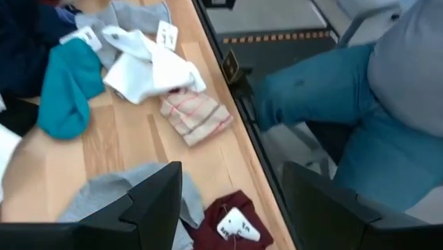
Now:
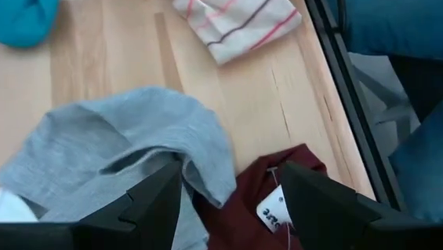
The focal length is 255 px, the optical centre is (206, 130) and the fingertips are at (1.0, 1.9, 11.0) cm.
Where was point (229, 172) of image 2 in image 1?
[200, 208]
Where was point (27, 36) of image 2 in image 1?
[70, 132]
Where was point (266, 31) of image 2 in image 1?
[215, 126]
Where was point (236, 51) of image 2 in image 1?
[199, 138]
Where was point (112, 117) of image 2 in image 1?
[133, 180]
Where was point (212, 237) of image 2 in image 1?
[195, 242]
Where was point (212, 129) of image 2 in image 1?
[191, 185]
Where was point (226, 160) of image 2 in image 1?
[198, 202]
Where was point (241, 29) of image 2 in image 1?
[201, 125]
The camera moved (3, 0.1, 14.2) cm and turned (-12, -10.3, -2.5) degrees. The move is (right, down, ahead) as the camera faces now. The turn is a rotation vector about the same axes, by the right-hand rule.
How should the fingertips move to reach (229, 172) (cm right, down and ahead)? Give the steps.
Match in image 1: (200, 208)
Lens distortion: small
With the camera's turn undone = (200, 208) rotated by (12, 10.3, 2.5) degrees = (243, 153)
Disparity in y = 153 - 172 = -19 px
Pixels from centre = 153 - 130 = 23 px
Depth = (focal length * move down - pixels from centre * move ahead) / disparity = (255 * 0.1 - 23 * 14.2) / (-19) = (25.5 - 326.6) / (-19) = -301.1 / (-19) = 15.8 cm
Right of the camera = (x - centre x) * depth / focal length = (229 - 206) * 15.8 / 255 = 1.4 cm
Down from the camera = (y - centre y) * depth / focal length = (172 - 130) * 15.8 / 255 = 2.6 cm
From the fingertips = (right, down, depth) - fingertips = (1.4, 2.6, 15.8) - (1.0, 1.9, 11.0) = (0.4, 0.7, 4.8) cm
Between the fingers? no
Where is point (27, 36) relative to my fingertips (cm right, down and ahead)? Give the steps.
Match in image 1: (70, 132)
Lens distortion: small
With the camera's turn undone = (70, 132) rotated by (12, 10.3, 2.5) degrees = (123, 75)
Disparity in x = 123 - 27 = 96 px
Pixels from centre = 123 - 206 = -83 px
Depth = (focal length * move right - pixels from centre * move ahead) / disparity = (255 * 3 - (-83) * 14.2) / 96 = (765 - (-1178.6)) / 96 = 1943.6 / 96 = 20.2 cm
Right of the camera: about -14.5 cm
Down from the camera: about -7.5 cm
From the fingertips = (right, down, depth) - fingertips = (-14.5, -7.5, 20.2) - (1.0, 1.9, 11.0) = (-15.5, -9.4, 9.2) cm
Between the fingers? no
